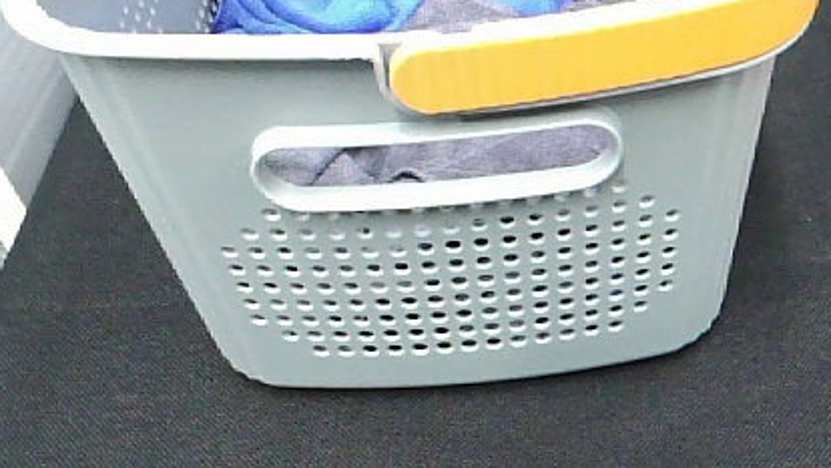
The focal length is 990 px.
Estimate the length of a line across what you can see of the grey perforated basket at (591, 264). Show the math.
Physical size: about 22.5 cm
Edge pixels: (97, 124), (759, 124)
Size in the image = 759 - 97 = 662 px
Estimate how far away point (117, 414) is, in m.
0.44
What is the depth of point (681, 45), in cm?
30.4
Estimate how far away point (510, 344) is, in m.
0.41
